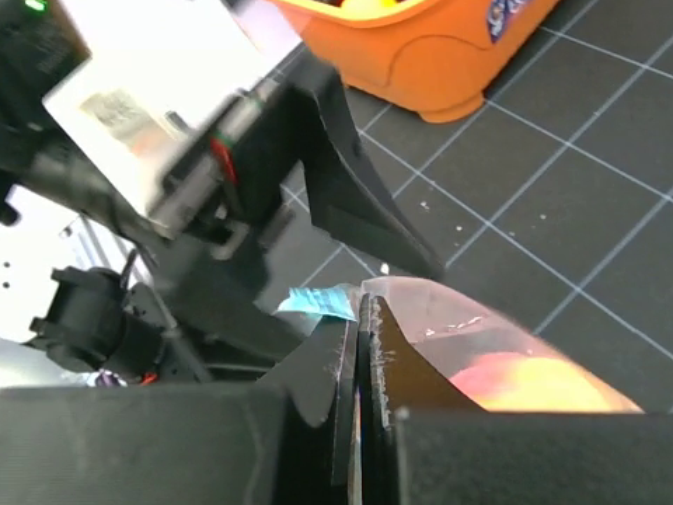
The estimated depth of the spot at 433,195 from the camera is 54.6 centimeters.
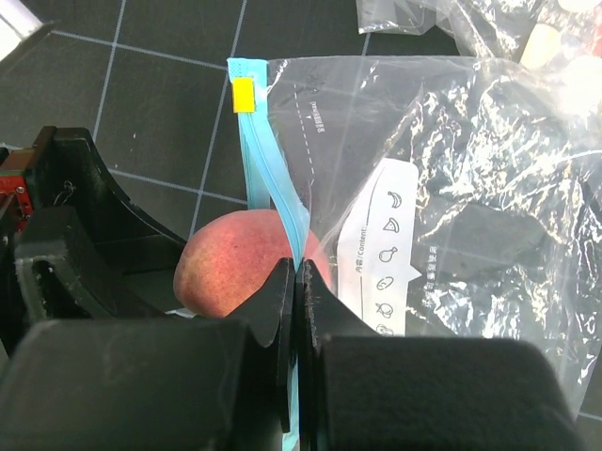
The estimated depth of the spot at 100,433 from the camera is 2.8 centimeters.
